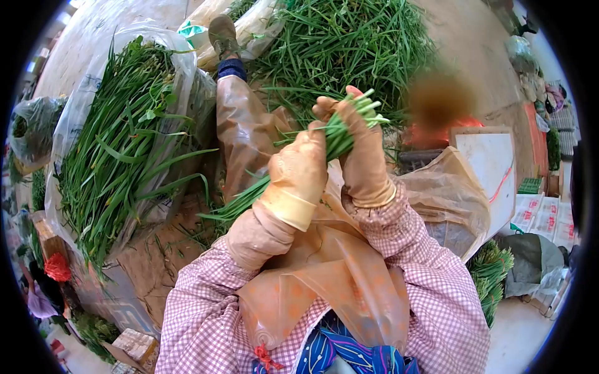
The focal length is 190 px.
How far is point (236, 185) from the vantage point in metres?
0.392

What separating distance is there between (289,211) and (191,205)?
0.536 m

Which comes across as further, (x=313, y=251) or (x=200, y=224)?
(x=200, y=224)

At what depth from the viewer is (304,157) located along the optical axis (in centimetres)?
23.8

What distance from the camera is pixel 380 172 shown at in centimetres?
21.8

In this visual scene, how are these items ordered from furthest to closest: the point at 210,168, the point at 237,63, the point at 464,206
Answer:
the point at 210,168 > the point at 237,63 > the point at 464,206

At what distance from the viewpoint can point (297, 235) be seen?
1.006 ft

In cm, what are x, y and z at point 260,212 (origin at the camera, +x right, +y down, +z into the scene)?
(-4.5, 3.1, 24.9)

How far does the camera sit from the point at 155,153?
281 millimetres

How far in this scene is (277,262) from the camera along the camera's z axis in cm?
30.4

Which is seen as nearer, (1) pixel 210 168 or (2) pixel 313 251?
(2) pixel 313 251

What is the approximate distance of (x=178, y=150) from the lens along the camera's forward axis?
0.364m

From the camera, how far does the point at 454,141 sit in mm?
344

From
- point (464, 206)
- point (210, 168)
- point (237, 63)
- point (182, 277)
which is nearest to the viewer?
point (182, 277)

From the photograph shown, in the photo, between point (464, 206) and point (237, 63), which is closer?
point (464, 206)

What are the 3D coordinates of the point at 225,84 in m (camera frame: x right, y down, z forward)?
(-0.195, -0.297, 0.460)

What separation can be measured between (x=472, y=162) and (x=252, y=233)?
0.567 metres

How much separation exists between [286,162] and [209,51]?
2.004ft

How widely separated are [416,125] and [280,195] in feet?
2.316

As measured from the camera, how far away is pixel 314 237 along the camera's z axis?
0.287 metres

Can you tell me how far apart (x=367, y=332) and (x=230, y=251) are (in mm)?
206

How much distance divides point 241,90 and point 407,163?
60.7cm

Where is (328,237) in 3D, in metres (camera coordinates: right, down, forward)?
(0.048, 0.068, 0.259)
